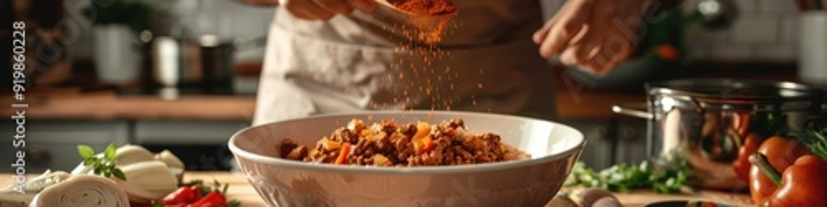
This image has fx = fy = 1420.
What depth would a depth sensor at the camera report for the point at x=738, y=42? 2.74 metres
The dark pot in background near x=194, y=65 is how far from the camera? 2.41 metres
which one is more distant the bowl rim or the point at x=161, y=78 The point at x=161, y=78
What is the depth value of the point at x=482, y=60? 1.62 metres
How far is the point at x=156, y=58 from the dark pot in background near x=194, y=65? 0.08 metres
